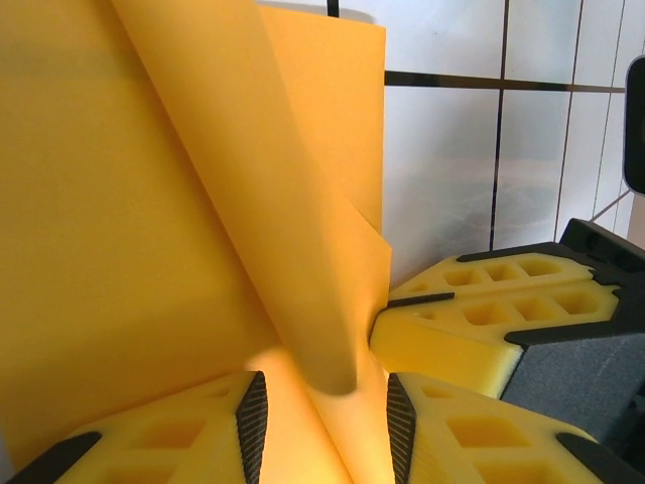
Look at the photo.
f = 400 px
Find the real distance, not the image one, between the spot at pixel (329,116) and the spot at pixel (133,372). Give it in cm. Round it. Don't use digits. Seven centimetres.
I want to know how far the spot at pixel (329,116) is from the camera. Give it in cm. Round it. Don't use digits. Ten centimetres.
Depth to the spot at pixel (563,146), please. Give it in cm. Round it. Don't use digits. Twenty-four centimetres.
